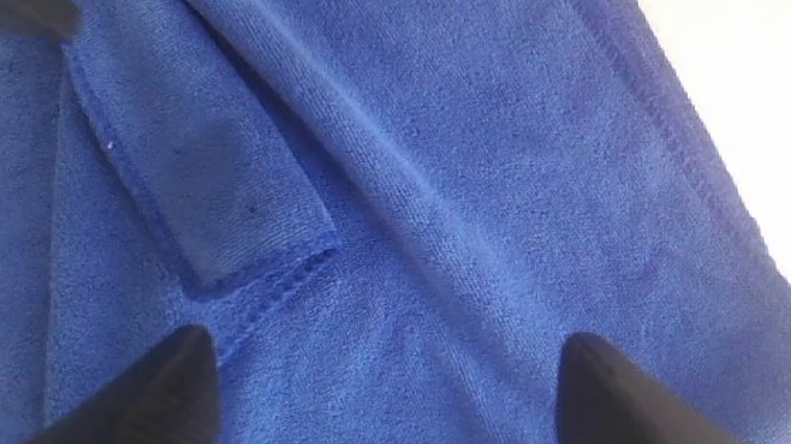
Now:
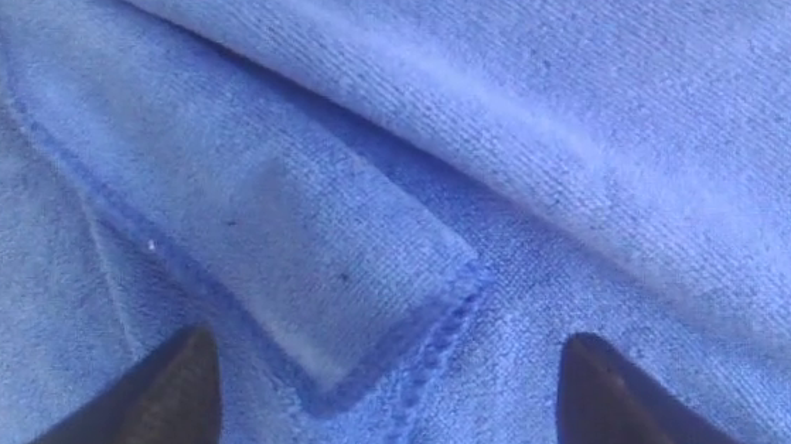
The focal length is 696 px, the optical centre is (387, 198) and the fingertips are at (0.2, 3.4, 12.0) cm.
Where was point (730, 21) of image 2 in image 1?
[525, 146]
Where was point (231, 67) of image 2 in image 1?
[220, 52]
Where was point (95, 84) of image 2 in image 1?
[116, 21]
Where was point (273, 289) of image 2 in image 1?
[195, 204]
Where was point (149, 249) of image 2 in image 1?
[107, 148]
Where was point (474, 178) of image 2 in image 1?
[354, 181]
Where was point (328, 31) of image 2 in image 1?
[298, 55]
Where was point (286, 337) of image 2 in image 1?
[191, 239]
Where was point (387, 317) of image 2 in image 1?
[271, 244]
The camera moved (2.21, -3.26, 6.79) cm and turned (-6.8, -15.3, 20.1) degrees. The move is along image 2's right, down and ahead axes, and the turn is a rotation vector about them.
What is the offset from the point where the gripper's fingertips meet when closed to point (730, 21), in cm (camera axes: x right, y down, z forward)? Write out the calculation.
Match in image 1: (525, 146)
Lens distortion: small
Corrected for the turn = (525, 146) rotated by (6.8, 15.3, -20.1) degrees = (690, -30)
Disparity in y = -30 − 21 = -51 px
Pixels from centre = -30 − 198 = -228 px
Depth = (focal length × move down − pixels from centre × move ahead) ÷ disparity = (696 × (-3.26) − (-228) × 6.79) ÷ (-51) = (-2268.96 − (-1548.12)) ÷ (-51) = -720.84 ÷ (-51) = 14.1 cm
Right of the camera = (x − centre x) × depth ÷ focal length = (730 − 387) × 14.1 ÷ 696 = 6.9 cm
Down from the camera = (y − centre y) × depth ÷ focal length = (21 − 198) × 14.1 ÷ 696 = -3.6 cm
From the fingertips = (right, down, depth) − fingertips = (6.9, -3.6, 14.1) − (0.2, 3.4, 12.0) = (6.7, -7.0, 2.1) cm
Between the fingers? no
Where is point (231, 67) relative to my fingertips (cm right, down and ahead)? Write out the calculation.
Match in image 1: (220, 52)
Lens distortion: small
Corrected for the turn = (220, 52) rotated by (6.8, 15.3, -20.1) degrees = (350, 6)
Disparity in x = 350 − 231 = 119 px
Pixels from centre = 350 − 387 = -37 px
Depth = (focal length × move right − pixels from centre × move ahead) ÷ disparity = (696 × 2.21 − (-37) × 6.79) ÷ 119 = (1538.16 − (-251.23)) ÷ 119 = 1789.39 ÷ 119 = 15.0 cm
Right of the camera = (x − centre x) × depth ÷ focal length = (231 − 387) × 15.0 ÷ 696 = -3.4 cm
Down from the camera = (y − centre y) × depth ÷ focal length = (67 − 198) × 15.0 ÷ 696 = -2.8 cm
From the fingertips = (right, down, depth) − fingertips = (-3.4, -2.8, 15.0) − (0.2, 3.4, 12.0) = (-3.6, -6.2, 3.0) cm
Between the fingers? no
